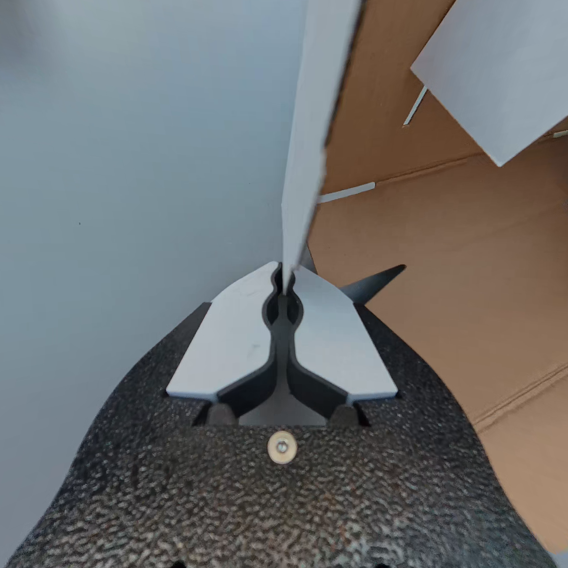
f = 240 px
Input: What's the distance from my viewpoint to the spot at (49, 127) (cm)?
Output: It's roughly 12.8 centimetres from the lens.
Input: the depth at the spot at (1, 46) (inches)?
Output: It's 4.9 inches away.
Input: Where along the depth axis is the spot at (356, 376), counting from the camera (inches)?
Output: 2.7 inches, roughly.
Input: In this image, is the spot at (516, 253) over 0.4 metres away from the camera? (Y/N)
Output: N.
